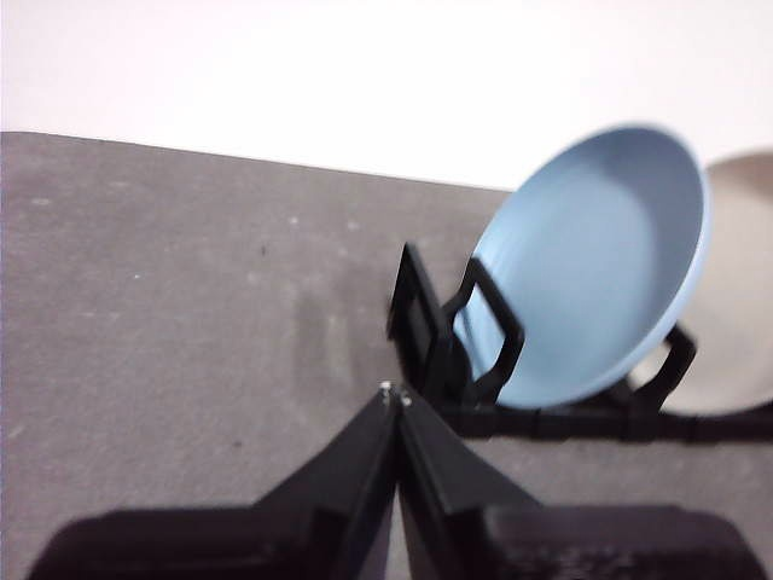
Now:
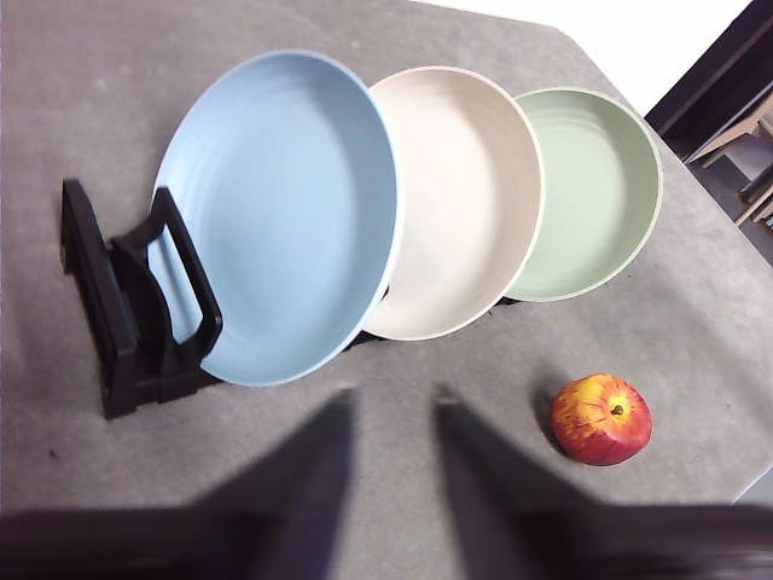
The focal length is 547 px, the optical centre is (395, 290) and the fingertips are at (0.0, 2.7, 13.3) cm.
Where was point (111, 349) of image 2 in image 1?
[429, 343]
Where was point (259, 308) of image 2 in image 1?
[554, 353]
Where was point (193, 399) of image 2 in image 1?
[489, 444]
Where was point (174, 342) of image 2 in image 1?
[474, 380]
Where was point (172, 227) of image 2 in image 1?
[481, 284]
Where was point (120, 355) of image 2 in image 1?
[442, 338]
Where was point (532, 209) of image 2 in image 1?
out of view
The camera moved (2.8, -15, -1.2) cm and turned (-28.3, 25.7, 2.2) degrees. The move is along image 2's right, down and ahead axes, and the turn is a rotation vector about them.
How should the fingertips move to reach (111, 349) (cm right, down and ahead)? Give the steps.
Same point in image 1: (429, 343)
Lens distortion: small
Corrected for the turn = (429, 343) rotated by (28.3, -25.7, -2.2) degrees = (155, 52)
Disparity in y = 52 - 349 = -297 px
Pixels from centre = 52 - 290 = -238 px
Depth = (focal length * move down - pixels from centre * move ahead) / disparity = (547 * (-15) - (-238) * (-1.2)) / (-297) = (-8205 - 285.6) / (-297) = -8490.6 / (-297) = 28.6 cm
Right of the camera = (x - centre x) * depth / focal length = (111 - 395) * 28.6 / 547 = -14.8 cm
Down from the camera = (y - centre y) * depth / focal length = (349 - 290) * 28.6 / 547 = 3.1 cm
Offset = (right, down, depth) - fingertips = (-14.8, 3.1, 28.6) - (0.0, 2.7, 13.3) = (-14.8, 0.4, 15.3) cm
Would the fingertips close on that exact spot? no
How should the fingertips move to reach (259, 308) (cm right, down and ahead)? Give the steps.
Same point in image 1: (554, 353)
Lens distortion: small
Corrected for the turn = (554, 353) rotated by (28.3, -25.7, -2.2) degrees = (297, 67)
Disparity in y = 67 - 308 = -241 px
Pixels from centre = 67 - 290 = -223 px
Depth = (focal length * move down - pixels from centre * move ahead) / disparity = (547 * (-15) - (-223) * (-1.2)) / (-241) = (-8205 - 267.6) / (-241) = -8472.6 / (-241) = 35.2 cm
Right of the camera = (x - centre x) * depth / focal length = (259 - 395) * 35.2 / 547 = -8.8 cm
Down from the camera = (y - centre y) * depth / focal length = (308 - 290) * 35.2 / 547 = 1.2 cm
Offset = (right, down, depth) - fingertips = (-8.8, 1.2, 35.2) - (0.0, 2.7, 13.3) = (-8.8, -1.5, 21.9) cm
Would the fingertips close on that exact spot? no
